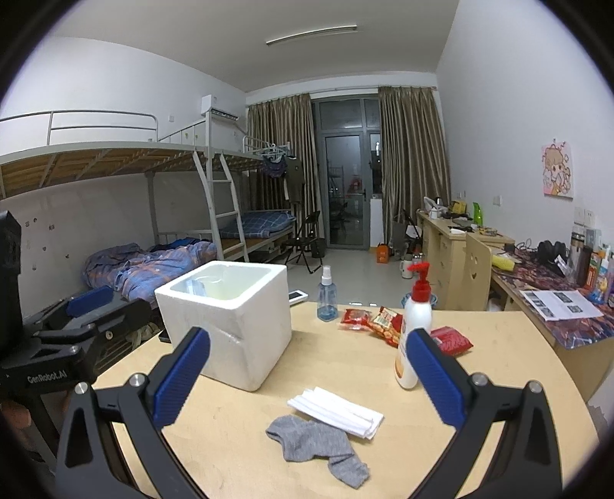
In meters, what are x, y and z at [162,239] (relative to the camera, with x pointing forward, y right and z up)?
(2.351, -1.670, 0.253)

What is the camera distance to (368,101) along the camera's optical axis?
3.127 m

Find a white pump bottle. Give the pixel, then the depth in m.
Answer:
(419, 316), 0.279 m

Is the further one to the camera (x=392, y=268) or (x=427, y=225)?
(x=392, y=268)

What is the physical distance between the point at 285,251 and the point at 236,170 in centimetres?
156.3

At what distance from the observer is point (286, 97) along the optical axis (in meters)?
3.322

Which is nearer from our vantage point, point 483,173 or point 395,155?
point 483,173

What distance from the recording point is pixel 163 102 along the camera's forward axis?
2.009 m

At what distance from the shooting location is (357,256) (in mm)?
3583

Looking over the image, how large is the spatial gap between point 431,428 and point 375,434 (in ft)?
0.258

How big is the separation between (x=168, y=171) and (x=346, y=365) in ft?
9.508

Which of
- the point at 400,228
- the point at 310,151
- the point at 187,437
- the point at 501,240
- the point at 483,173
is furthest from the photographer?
the point at 310,151

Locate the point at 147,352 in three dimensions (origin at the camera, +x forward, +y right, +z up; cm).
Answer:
(40.0, -35.0, -20.0)

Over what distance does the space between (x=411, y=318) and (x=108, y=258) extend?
2223 millimetres

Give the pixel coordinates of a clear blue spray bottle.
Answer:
(326,296)

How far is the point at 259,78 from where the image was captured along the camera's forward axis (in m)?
3.012

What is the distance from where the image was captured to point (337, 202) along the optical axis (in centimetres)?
381.0

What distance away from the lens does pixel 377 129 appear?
3237 millimetres

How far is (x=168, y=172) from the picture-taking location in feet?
7.733
